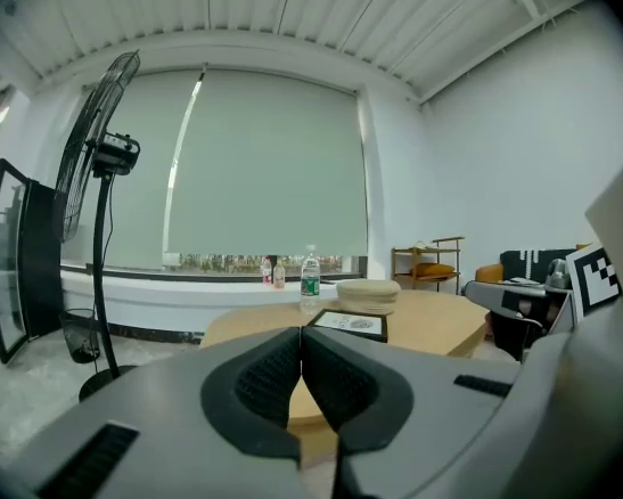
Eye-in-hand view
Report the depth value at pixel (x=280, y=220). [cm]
Roughly 142.6 centimetres from the viewpoint.
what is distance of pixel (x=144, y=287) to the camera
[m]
Approximately 0.883 metres.
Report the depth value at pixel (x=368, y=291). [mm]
Roughly 544 millimetres.
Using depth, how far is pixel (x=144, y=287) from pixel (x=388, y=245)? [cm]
They're about 201.0 centimetres apart.
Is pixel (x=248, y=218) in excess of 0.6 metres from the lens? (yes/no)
Yes.
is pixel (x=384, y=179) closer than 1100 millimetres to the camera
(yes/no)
No.
